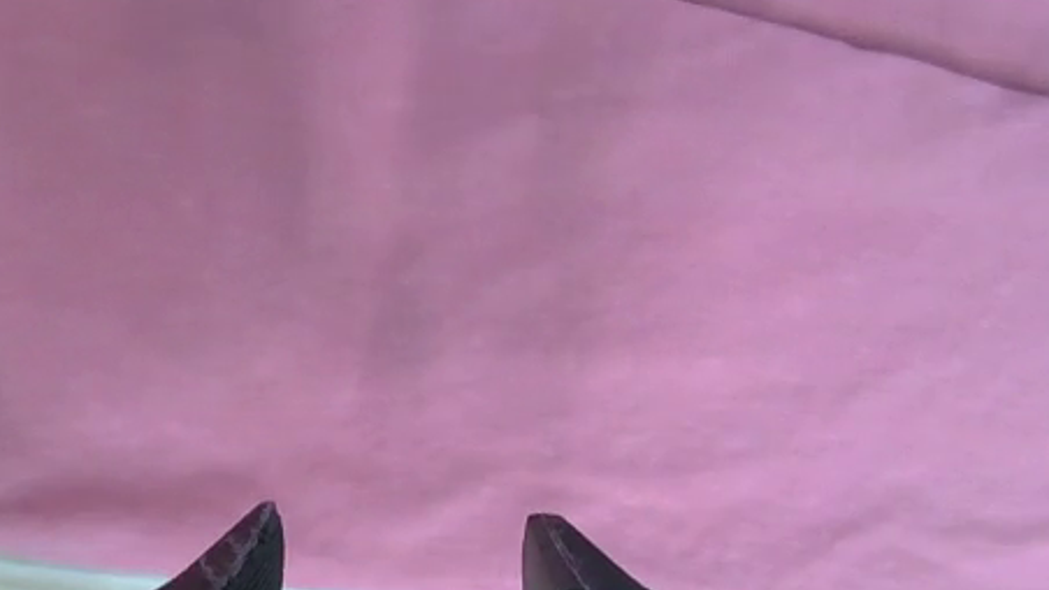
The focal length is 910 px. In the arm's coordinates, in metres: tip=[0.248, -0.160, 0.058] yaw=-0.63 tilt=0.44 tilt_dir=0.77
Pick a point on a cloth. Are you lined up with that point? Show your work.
Cloth: at (697, 203)
Where the gripper would land: (392, 409)
Gap right in the image ~ 0.059 m
Gap up in the image ~ 0.043 m
Image right, in the arm's axes = (cos(yaw), sin(yaw)) = (cos(-0.63), sin(-0.63)) = (0.808, -0.589)
Image up, in the arm's axes = (-sin(yaw), cos(yaw)) = (0.589, 0.808)
Move = gap right * image right + gap up * image up = 0.059 * (0.808, -0.589) + 0.043 * (0.589, 0.808) = (0.073, 0.000) m
Goal = tip + move = (0.248, -0.160) + (0.073, 0.000) = (0.321, -0.160) m
Distance to move = sqrt(0.073**2 + 0.000**2) = 0.073 m
Lined up (within 0.02 m)? 0.073 >= 0.02, so no
